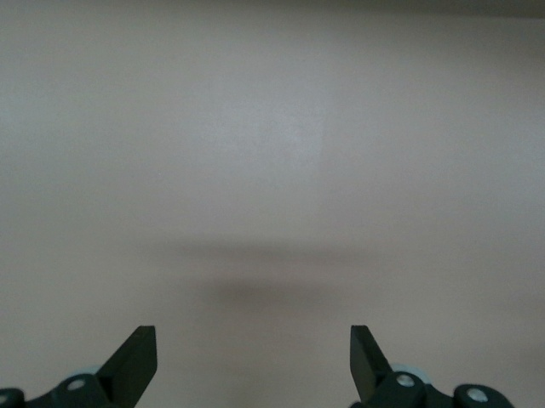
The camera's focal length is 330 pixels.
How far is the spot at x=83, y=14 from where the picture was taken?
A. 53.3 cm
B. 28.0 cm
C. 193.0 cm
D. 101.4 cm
A
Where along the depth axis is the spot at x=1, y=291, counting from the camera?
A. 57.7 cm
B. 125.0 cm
A
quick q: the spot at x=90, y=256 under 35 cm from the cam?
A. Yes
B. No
B
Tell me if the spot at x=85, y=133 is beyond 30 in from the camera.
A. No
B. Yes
A
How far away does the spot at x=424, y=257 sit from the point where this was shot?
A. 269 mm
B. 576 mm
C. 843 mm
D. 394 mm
B
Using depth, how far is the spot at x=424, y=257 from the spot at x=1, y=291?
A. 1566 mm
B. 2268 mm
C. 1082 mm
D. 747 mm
D
